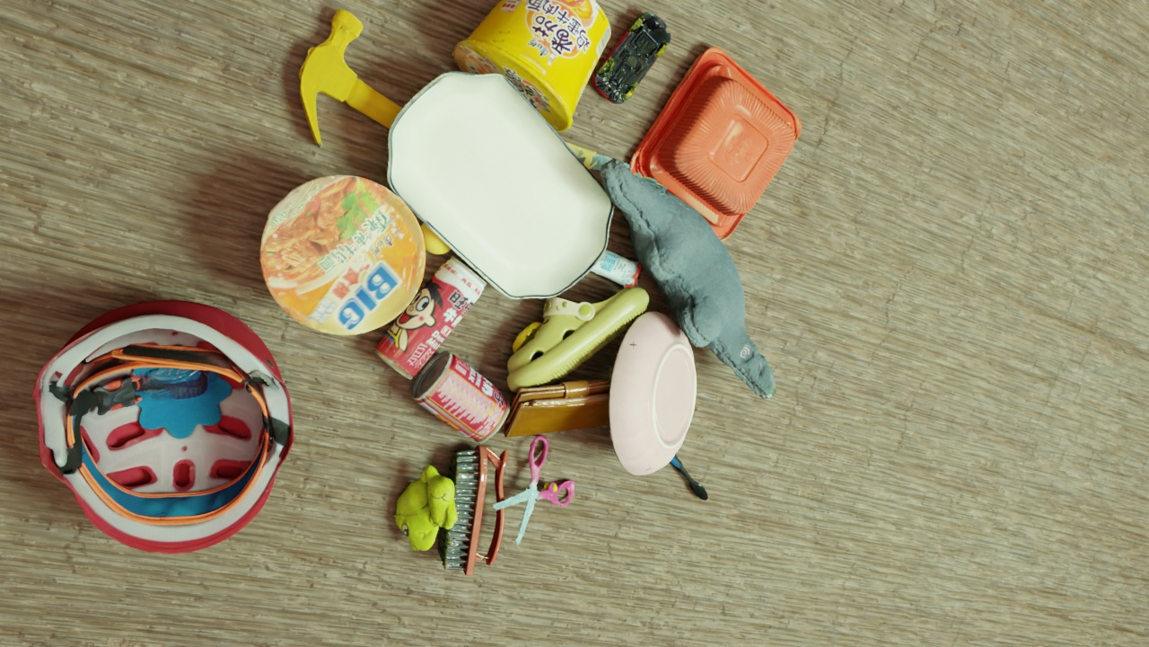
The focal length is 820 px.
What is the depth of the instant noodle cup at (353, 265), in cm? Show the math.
Edges: (259, 255), (426, 255)
Physical span across the line of sight ≈ 16.5 cm
Span in the image = 426 − 259 = 167 px
Depth = focal length × physical span / span in the image = 820 × 16.5 / 167 = 81.0 cm
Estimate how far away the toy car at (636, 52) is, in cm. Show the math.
Edges: (661, 19), (603, 97)
Physical span across the line of sight ≈ 10.9 cm
Span in the image = √((661 − 603)² + (97 − 19)²) = 97 px
Depth = focal length × physical span / span in the image = 820 × 10.9 / 97 = 92.1 cm
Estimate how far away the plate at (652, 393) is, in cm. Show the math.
Edges: (649, 311), (648, 475)
Physical span across the line of sight ≈ 19.0 cm
Span in the image = √((649 − 648)² + (475 − 311)²) = 164 px
Depth = focal length × physical span / span in the image = 820 × 19.0 / 164 = 95.0 cm
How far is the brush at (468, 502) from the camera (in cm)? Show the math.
Edges: (488, 447), (463, 572)
Physical span across the line of sight ≈ 14.8 cm
Span in the image = √((488 − 463)² + (572 − 447)²) = 127 px
Depth = focal length × physical span / span in the image = 820 × 14.8 / 127 = 95.6 cm
